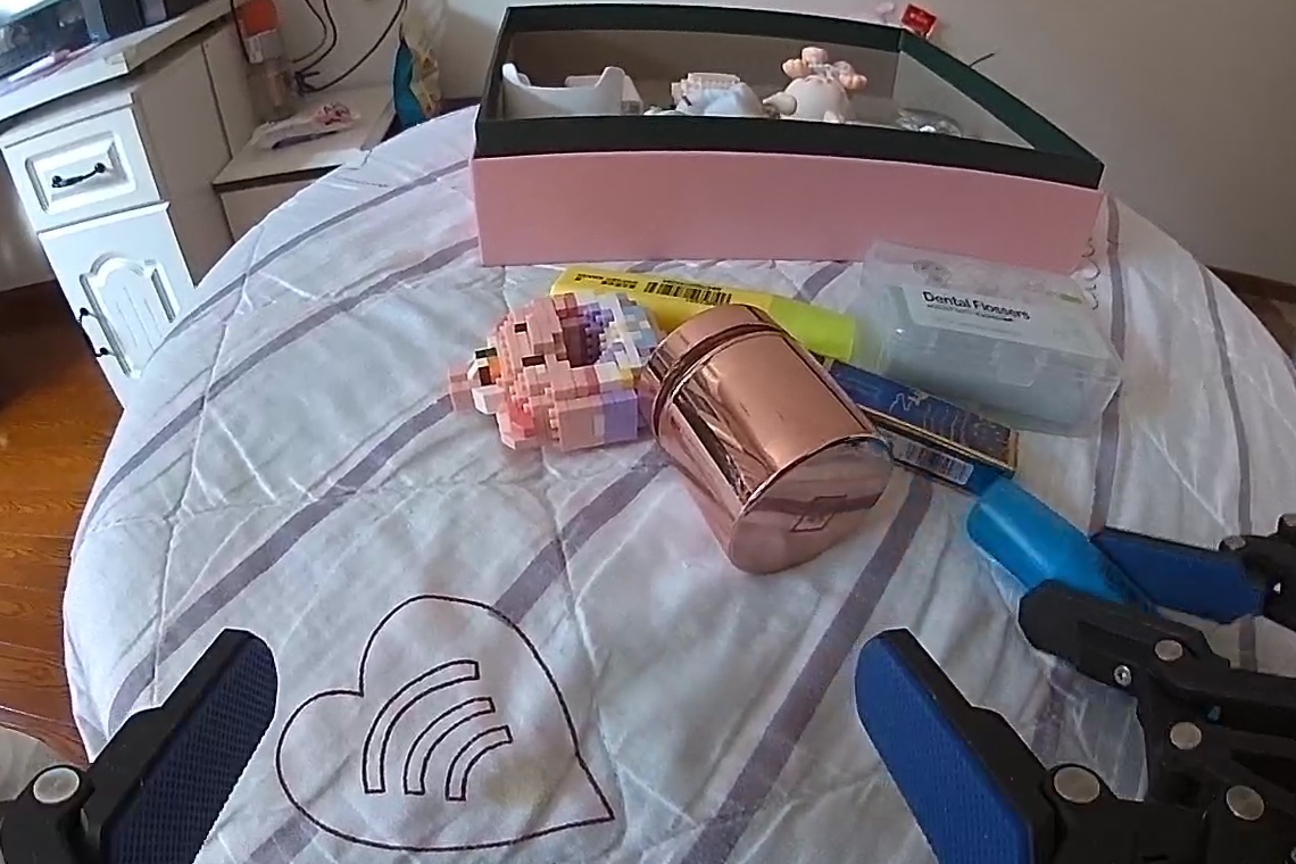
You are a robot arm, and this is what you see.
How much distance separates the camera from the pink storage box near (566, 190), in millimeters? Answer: Approximately 249mm.
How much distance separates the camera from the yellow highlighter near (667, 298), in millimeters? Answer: Approximately 226mm.
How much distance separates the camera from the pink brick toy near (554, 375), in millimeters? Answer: Approximately 188mm.
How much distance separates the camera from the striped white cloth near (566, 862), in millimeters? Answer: Approximately 116mm.
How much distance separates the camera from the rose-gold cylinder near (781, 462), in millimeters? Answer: Approximately 144mm.
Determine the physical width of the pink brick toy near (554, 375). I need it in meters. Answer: Best guess: 0.05m.
